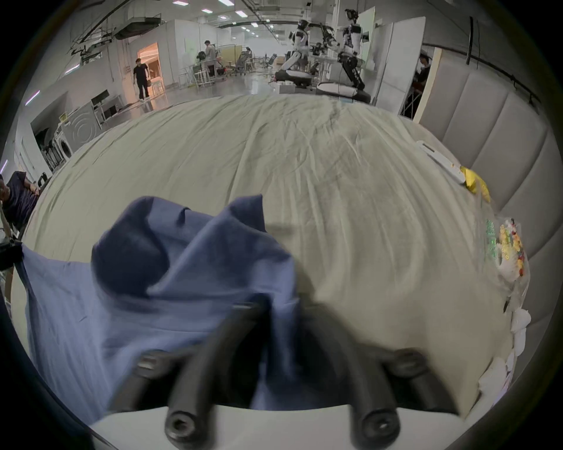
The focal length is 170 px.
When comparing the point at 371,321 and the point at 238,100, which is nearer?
the point at 371,321

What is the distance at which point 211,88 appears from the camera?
296.4cm

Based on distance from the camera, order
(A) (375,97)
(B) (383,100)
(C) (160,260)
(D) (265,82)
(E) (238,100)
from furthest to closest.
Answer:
(D) (265,82) → (A) (375,97) → (B) (383,100) → (E) (238,100) → (C) (160,260)

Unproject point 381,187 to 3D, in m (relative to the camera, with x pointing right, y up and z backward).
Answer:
(0.125, 0.047, -0.181)

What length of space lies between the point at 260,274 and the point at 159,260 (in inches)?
3.46

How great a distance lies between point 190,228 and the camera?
11.9 centimetres

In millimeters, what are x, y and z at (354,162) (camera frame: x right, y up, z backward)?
(101, 88, -207)

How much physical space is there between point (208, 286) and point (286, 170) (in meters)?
0.147

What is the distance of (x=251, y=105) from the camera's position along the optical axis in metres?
0.338

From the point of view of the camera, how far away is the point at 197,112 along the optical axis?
0.325 meters

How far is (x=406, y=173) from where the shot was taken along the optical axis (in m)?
0.205

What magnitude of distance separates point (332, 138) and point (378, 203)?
0.145 m

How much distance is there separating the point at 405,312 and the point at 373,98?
3.377m

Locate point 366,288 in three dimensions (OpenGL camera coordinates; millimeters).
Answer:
(67, -50, -114)

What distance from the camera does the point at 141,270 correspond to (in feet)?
0.337

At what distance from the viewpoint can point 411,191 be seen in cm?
18.2

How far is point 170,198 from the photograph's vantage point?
0.515 ft

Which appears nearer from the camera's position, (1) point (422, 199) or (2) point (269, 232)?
(2) point (269, 232)

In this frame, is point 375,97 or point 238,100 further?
point 375,97

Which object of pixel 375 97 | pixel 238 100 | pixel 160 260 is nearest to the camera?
pixel 160 260

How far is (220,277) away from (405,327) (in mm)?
152

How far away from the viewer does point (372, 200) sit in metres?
0.167

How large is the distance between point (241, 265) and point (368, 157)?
0.233m
